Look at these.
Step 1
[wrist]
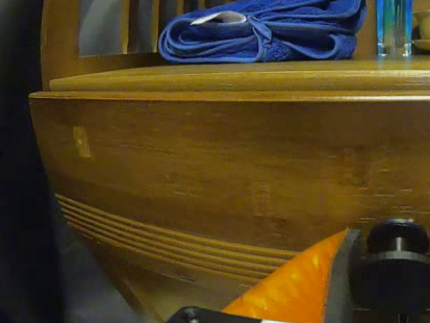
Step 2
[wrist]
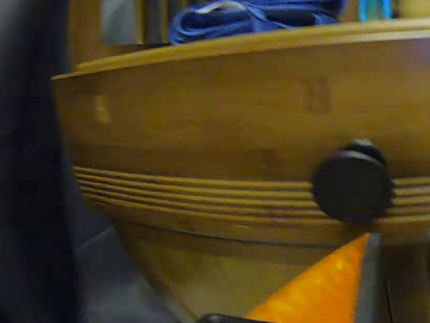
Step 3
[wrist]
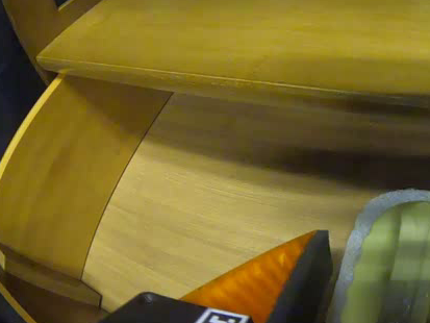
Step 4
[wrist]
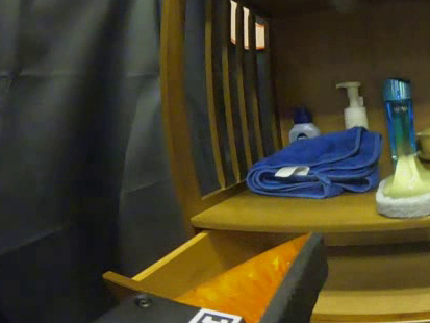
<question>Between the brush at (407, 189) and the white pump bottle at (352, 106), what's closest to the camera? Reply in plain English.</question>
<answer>Should be the brush.</answer>
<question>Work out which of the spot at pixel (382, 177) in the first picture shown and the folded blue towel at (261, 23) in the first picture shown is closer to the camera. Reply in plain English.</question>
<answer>It looks like the spot at pixel (382, 177) in the first picture shown is nearer.</answer>
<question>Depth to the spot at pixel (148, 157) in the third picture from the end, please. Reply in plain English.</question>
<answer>It's 11.6 inches away.</answer>
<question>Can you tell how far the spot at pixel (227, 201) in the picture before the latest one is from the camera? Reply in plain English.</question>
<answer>I'd say 9.8 inches.</answer>
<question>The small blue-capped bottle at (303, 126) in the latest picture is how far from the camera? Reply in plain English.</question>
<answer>The small blue-capped bottle at (303, 126) in the latest picture sits about 26.2 inches away.</answer>
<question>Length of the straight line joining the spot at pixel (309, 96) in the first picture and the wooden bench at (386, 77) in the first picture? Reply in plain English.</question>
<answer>They're about 1.4 inches apart.</answer>
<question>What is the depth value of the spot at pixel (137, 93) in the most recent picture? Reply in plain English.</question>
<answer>About 46.7 inches from the camera.</answer>
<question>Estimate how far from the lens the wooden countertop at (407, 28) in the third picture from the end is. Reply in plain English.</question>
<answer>Maybe 6.3 inches.</answer>
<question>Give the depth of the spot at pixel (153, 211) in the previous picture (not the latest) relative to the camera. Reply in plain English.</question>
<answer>Close to 10.8 inches.</answer>
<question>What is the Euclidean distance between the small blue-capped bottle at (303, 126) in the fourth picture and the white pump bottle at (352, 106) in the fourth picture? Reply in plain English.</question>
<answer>About 4.3 inches apart.</answer>
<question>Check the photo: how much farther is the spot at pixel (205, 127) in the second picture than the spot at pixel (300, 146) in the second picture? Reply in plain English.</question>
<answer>Estimated 1.3 inches.</answer>
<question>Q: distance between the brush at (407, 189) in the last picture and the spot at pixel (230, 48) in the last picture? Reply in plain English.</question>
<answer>16.0 inches</answer>
